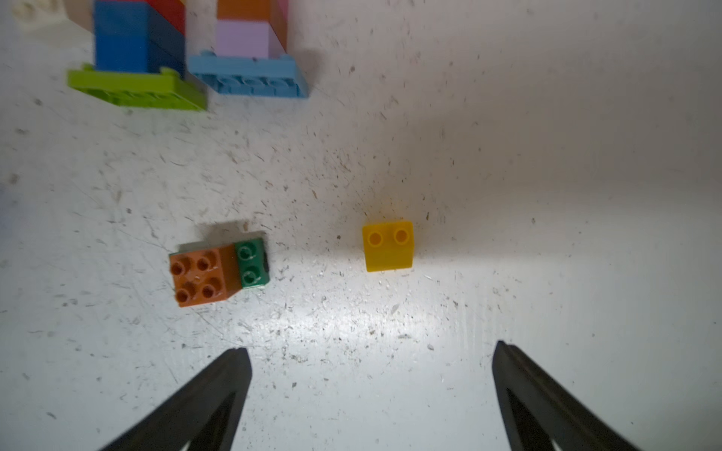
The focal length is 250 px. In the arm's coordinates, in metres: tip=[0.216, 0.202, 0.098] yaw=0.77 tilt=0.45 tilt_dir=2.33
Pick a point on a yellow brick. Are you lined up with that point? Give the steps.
Yellow brick: pixel (387, 246)
Spot straight below the gripper: (366, 291)
Offset right in the image ≈ 0.013 m
Offset up in the image ≈ 0.035 m
Image right, in the arm's axes = (cos(yaw), sin(yaw)) = (cos(0.77), sin(0.77)) = (0.718, 0.696)
Image up, in the arm's axes = (-sin(yaw), cos(yaw)) = (-0.696, 0.718)
Move = offset right × image right + offset up × image up = 0.013 × (0.718, 0.696) + 0.035 × (-0.696, 0.718) = (-0.015, 0.034) m
Target = tip + move = (0.216, 0.202) + (-0.015, 0.034) = (0.201, 0.236) m
Distance to move = √((-0.015)² + 0.034²) = 0.037 m
Lined up (within 0.02 m)? 0.037 ≥ 0.02, so no
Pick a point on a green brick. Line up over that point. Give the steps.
Green brick: pixel (252, 265)
Spot straight below the gripper: (366, 291)
Offset right in the image ≈ -0.080 m
Offset up in the image ≈ 0.019 m
Image right, in the arm's axes = (cos(yaw), sin(yaw)) = (cos(0.77), sin(0.77)) = (0.718, 0.696)
Image up, in the arm's axes = (-sin(yaw), cos(yaw)) = (-0.696, 0.718)
Move = offset right × image right + offset up × image up = -0.080 × (0.718, 0.696) + 0.019 × (-0.696, 0.718) = (-0.071, -0.042) m
Target = tip + move = (0.216, 0.202) + (-0.071, -0.042) = (0.145, 0.160) m
Distance to move = √((-0.071)² + (-0.042)²) = 0.082 m
Lined up before the move (within 0.02 m)? 0.082 ≥ 0.02, so no
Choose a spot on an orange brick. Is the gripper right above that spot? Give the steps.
Orange brick: pixel (201, 275)
Spot straight below the gripper: (366, 291)
Offset right in the image ≈ -0.104 m
Offset up in the image ≈ 0.017 m
Image right, in the arm's axes = (cos(yaw), sin(yaw)) = (cos(0.77), sin(0.77)) = (0.718, 0.696)
Image up, in the arm's axes = (-sin(yaw), cos(yaw)) = (-0.696, 0.718)
Move = offset right × image right + offset up × image up = -0.104 × (0.718, 0.696) + 0.017 × (-0.696, 0.718) = (-0.087, -0.060) m
Target = tip + move = (0.216, 0.202) + (-0.087, -0.060) = (0.129, 0.142) m
Distance to move = √((-0.087)² + (-0.060)²) = 0.106 m
Lined up (within 0.02 m)? 0.106 ≥ 0.02, so no
